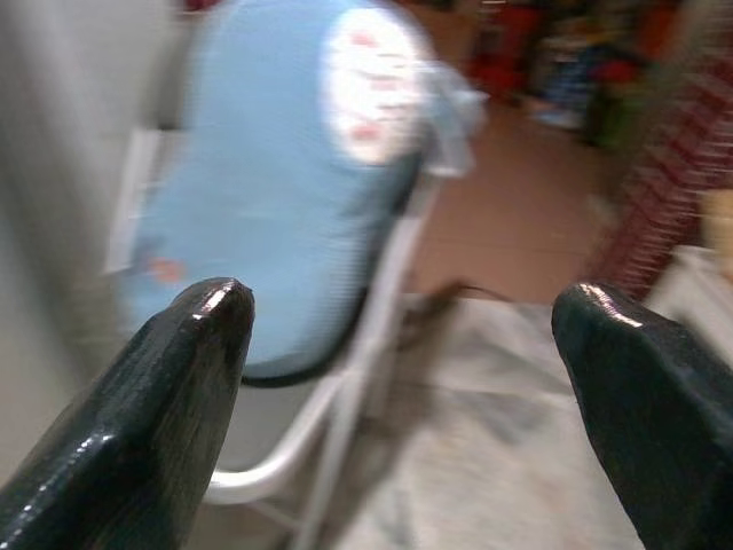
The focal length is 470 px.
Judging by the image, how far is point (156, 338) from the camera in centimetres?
6.9

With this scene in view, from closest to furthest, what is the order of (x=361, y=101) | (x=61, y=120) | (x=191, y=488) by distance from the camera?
(x=191, y=488) < (x=361, y=101) < (x=61, y=120)

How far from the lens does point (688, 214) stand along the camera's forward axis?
893 millimetres

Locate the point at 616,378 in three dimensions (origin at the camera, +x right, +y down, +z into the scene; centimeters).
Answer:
(4.2, 1.8, 7.8)

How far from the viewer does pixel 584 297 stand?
0.09 meters

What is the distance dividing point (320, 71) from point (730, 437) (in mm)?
502

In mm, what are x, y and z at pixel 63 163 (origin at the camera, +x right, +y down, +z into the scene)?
(-570, -203, 876)

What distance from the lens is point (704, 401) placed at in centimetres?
6.1

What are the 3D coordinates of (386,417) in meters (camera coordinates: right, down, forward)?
(0.045, 0.306, 0.963)

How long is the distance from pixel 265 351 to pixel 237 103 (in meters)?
0.28

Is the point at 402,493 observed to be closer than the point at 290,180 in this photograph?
No

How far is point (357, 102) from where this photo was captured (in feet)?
1.59

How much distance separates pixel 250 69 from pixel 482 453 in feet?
2.63

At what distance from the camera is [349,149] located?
49.4 centimetres

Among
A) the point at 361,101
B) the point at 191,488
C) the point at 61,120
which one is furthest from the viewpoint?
the point at 61,120

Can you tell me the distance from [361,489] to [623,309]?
0.87 meters

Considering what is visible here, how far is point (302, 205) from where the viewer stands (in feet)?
1.69

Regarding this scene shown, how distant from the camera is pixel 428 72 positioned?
45.7cm

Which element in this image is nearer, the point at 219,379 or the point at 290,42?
the point at 219,379

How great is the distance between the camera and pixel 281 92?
1.674ft

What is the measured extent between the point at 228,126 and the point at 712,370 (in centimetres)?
54.7

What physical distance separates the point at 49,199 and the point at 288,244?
0.60 m

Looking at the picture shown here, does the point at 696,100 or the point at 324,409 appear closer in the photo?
the point at 324,409
